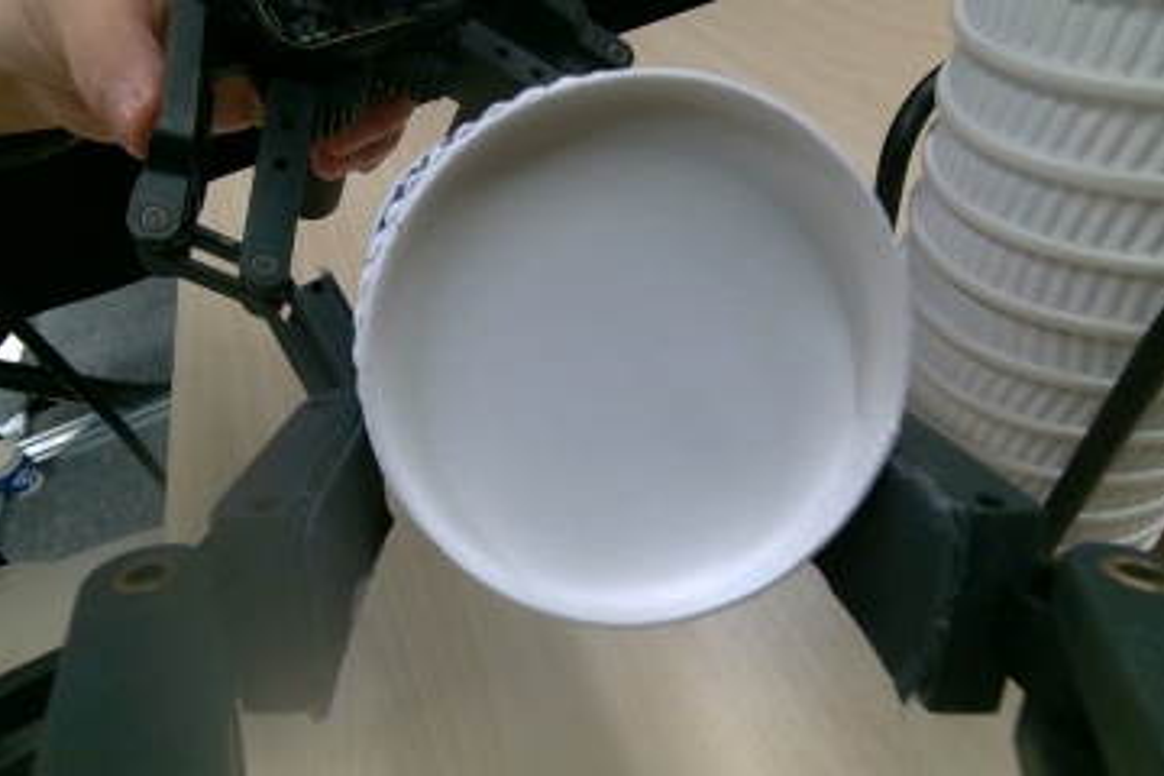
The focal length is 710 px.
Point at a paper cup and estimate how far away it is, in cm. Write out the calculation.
Location: (635, 324)
Edge pixels: (633, 72), (633, 622)
Span in pixels = 622 - 72 = 550 px
Actual span ≈ 5.7 cm
Depth = focal length × actual span / span in pixels = 710 × 5.7 / 550 = 7.4 cm
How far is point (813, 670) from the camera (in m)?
0.199
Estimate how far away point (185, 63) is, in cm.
14.4
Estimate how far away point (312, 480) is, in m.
0.076
